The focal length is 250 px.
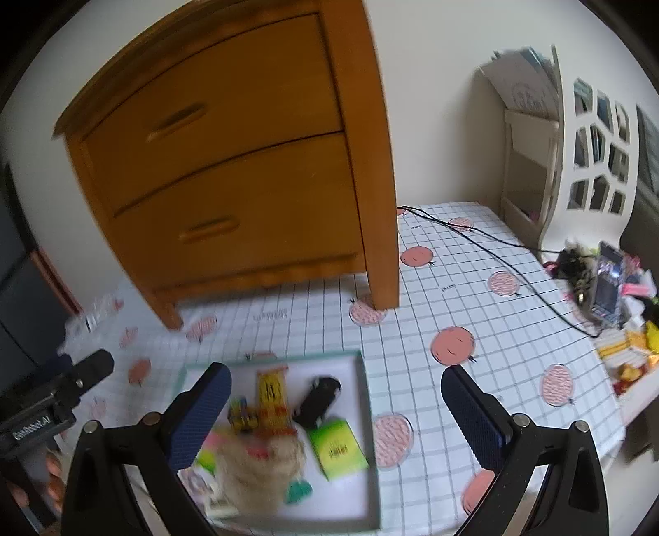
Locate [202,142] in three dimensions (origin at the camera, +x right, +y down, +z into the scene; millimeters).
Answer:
(-157, -176, 234)

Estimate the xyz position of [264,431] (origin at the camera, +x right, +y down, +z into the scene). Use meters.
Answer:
(-0.086, 0.174, 0.270)

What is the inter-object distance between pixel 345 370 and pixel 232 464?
0.197 meters

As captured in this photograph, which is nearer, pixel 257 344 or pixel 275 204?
pixel 275 204

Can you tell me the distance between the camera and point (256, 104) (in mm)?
210

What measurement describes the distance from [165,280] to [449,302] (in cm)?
48.2

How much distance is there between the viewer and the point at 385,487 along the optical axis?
0.214 m

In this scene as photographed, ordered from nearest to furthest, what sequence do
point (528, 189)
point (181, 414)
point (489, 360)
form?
point (181, 414)
point (489, 360)
point (528, 189)

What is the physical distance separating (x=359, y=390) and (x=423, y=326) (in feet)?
0.463

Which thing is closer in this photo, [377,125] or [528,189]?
[377,125]

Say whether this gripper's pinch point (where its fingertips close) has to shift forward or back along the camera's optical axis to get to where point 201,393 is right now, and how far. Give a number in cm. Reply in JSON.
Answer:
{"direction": "back", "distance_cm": 4.8}

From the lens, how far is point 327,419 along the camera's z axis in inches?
11.43

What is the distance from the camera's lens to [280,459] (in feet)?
0.700

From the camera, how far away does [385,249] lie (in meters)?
0.330

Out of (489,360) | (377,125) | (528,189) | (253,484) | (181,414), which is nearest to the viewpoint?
(181,414)

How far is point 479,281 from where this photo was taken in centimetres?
41.4

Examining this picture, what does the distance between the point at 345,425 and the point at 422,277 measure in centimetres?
30.2

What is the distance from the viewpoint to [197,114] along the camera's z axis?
0.688 ft

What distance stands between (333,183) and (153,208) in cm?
24.8

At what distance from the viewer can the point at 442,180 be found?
613 millimetres

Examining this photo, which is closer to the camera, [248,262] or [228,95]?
[228,95]

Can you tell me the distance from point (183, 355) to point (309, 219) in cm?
35.0

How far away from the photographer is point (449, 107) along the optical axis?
0.470 metres

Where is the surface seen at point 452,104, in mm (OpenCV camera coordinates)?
(303, -473, 462)

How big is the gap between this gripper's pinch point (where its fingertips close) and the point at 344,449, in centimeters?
17.5

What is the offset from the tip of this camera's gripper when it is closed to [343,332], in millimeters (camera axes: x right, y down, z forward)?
(14, 30, 264)

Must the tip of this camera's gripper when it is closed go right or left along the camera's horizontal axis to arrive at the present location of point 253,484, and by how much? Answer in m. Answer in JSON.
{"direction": "left", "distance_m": 0.081}
